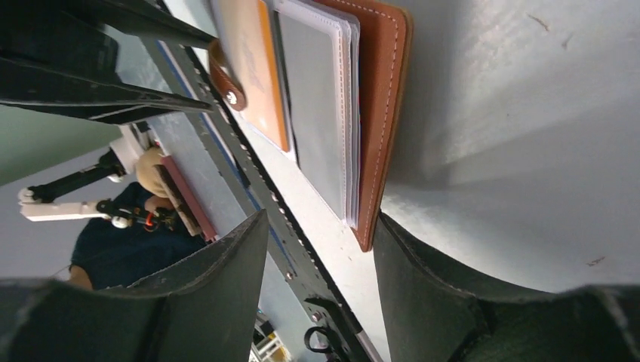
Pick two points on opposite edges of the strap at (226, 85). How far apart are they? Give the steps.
Actual span ≈ 4.4 cm
Edges: (209, 47), (238, 110)
Apparent span = √((238 − 209)² + (110 − 47)²) = 69 px
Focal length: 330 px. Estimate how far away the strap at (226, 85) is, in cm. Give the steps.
Depth = focal length × actual span / apparent span = 330 × 4.4 / 69 = 21.0 cm
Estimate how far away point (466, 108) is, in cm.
10.4
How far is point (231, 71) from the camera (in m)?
0.207
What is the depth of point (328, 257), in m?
0.264
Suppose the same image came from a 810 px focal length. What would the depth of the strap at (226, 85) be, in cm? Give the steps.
Depth = focal length × actual span / apparent span = 810 × 4.4 / 69 = 51.7 cm
